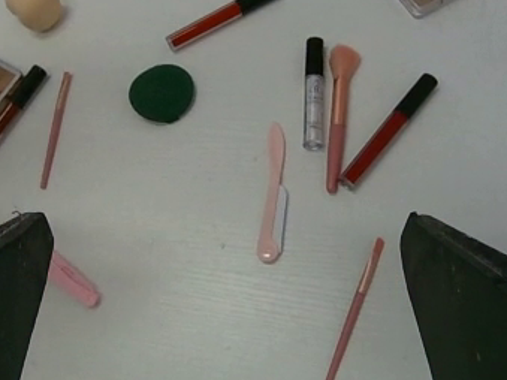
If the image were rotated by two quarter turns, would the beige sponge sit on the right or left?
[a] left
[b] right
[b] right
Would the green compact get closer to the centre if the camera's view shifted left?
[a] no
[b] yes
[b] yes
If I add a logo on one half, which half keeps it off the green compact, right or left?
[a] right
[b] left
[a] right
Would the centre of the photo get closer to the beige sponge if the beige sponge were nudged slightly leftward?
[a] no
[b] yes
[a] no
